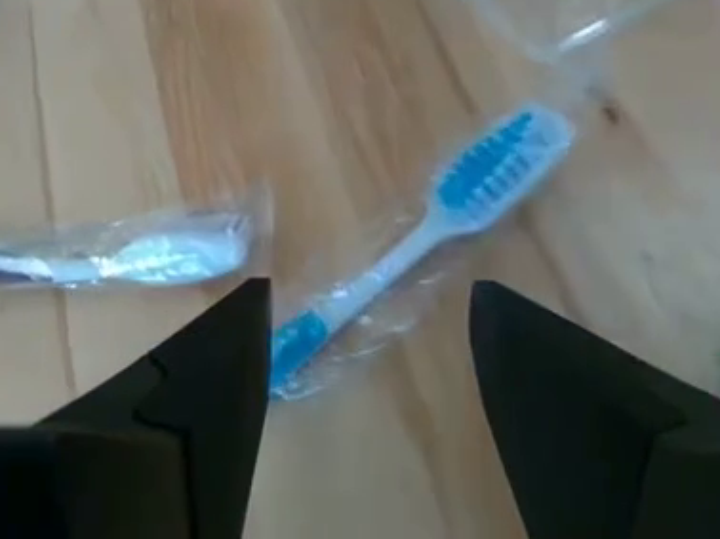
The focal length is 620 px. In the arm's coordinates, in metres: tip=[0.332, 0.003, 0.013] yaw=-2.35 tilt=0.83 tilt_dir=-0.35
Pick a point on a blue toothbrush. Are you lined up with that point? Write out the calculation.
Blue toothbrush: pixel (437, 225)
Going straight down, the gripper lands at: (414, 328)
Error right in the picture ≈ 0.007 m
Error up in the picture ≈ 0.020 m
Picture right, in the arm's axes = (cos(yaw), sin(yaw)) = (cos(-2.35), sin(-2.35)) = (-0.703, -0.711)
Picture up, in the arm's axes = (-sin(yaw), cos(yaw)) = (0.711, -0.703)
Move = error right * picture right + error up * picture up = 0.007 * (-0.703, -0.711) + 0.020 * (0.711, -0.703) = (0.009, -0.019) m
New position = tip + move = (0.332, 0.003) + (0.009, -0.019) = (0.341, -0.016) m
Distance to move = sqrt(0.009^2 + (-0.019)^2) = 0.021 m
Lined up (within 0.02 m)? 0.021 >= 0.02, so no
